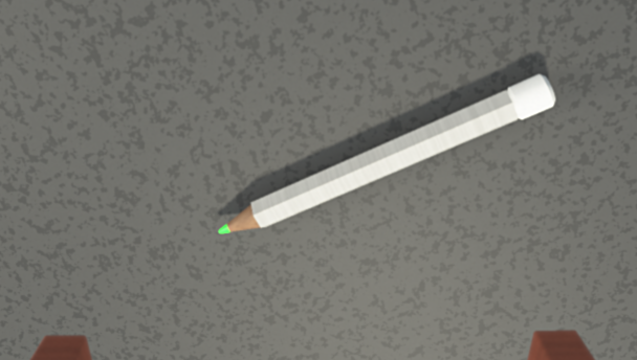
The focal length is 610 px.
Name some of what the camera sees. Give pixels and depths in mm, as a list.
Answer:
- pencil [398,154]: 169 mm

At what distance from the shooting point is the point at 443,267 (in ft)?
0.640

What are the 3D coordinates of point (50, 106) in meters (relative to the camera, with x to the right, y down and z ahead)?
(-0.076, -0.021, 0.173)

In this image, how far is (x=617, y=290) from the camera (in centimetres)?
19.8

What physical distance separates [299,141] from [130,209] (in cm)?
5.7

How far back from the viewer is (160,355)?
0.702ft

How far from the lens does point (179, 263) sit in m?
0.196

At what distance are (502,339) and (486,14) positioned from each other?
0.109m

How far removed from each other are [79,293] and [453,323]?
0.126 metres

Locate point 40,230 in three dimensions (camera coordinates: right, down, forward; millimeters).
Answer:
(-88, 16, 192)

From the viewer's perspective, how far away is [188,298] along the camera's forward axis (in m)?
0.203

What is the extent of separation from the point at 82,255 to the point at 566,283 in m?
0.156

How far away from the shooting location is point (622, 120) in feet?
0.566

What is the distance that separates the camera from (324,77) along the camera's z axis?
0.553 feet

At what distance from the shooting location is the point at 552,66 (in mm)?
166
